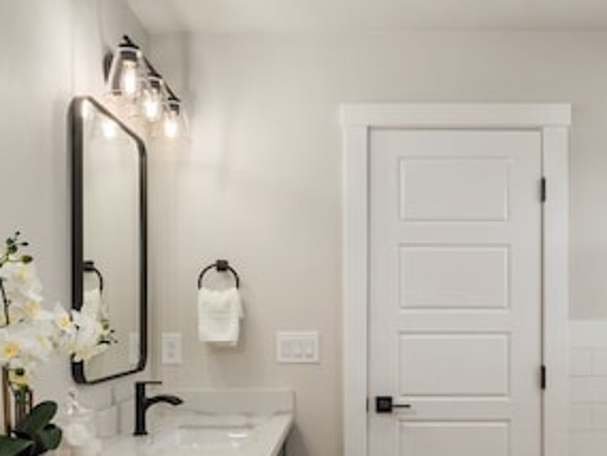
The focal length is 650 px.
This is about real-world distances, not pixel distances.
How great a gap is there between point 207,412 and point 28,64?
4.97ft

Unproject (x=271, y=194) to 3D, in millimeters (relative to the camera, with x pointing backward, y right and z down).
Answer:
(-2791, -127, -131)

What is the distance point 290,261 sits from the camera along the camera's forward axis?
2.76 m

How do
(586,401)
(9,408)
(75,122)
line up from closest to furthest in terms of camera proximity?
(9,408) → (75,122) → (586,401)

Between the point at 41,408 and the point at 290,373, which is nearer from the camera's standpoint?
the point at 41,408

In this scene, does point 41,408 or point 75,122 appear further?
point 75,122

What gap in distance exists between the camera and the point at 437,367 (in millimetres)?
2660

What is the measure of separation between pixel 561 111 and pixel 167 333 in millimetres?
1896

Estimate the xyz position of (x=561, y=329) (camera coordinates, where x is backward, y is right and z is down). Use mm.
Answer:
(-2616, 1079, 425)

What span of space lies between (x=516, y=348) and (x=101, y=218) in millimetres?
1699

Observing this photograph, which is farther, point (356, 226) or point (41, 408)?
point (356, 226)

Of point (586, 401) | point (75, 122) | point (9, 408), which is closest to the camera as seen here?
point (9, 408)

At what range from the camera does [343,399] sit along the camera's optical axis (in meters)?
2.66

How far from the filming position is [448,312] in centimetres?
267

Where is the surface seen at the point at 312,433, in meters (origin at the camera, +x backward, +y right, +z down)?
(-2.68, 0.04, 0.87)

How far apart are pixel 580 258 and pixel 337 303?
1045mm

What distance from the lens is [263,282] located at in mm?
2761

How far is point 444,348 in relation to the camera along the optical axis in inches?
105

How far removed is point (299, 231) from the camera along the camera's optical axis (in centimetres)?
277

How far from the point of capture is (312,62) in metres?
2.84

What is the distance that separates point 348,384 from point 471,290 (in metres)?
0.65

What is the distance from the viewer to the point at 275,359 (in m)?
2.72

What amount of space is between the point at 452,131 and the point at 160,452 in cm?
172
